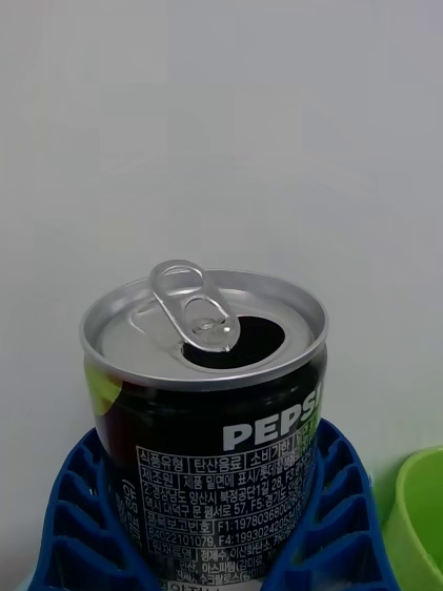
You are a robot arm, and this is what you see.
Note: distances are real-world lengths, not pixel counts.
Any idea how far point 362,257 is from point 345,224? About 0.9in
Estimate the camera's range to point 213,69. About 6.3in
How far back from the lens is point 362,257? About 8.7in
